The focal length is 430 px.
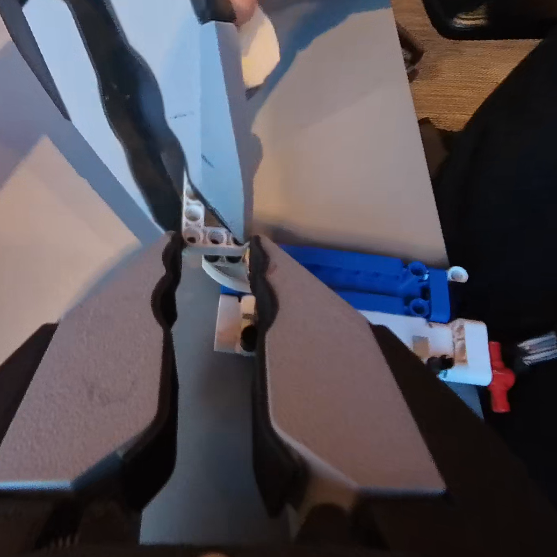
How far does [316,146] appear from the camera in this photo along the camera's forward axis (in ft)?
0.682

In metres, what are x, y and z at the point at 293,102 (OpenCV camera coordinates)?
(0.005, -0.087, 0.216)

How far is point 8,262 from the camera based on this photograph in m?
0.157

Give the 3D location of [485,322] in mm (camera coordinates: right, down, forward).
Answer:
(76, 16, 179)

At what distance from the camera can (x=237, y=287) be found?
6.31 inches

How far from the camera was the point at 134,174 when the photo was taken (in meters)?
0.145

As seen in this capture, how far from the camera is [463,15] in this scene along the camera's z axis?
0.920 ft

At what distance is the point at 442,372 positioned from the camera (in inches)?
6.44

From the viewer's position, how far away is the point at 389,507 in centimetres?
6.4

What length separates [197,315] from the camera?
165 millimetres

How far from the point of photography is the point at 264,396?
0.078 meters

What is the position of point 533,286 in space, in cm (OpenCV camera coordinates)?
(8.5, 0.3, 16.3)
